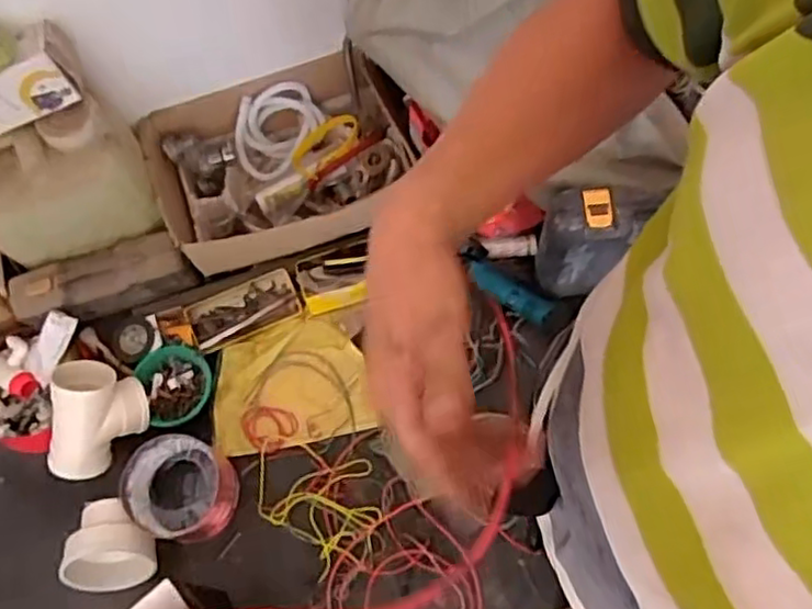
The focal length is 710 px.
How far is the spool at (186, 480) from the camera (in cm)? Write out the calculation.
Edge pixels: (119, 487), (239, 487)
Real span: about 23.1 cm
Apparent span = 239 - 119 = 120 px
Depth = focal length * real span / apparent span = 710 * 23.1 / 120 = 136.7 cm
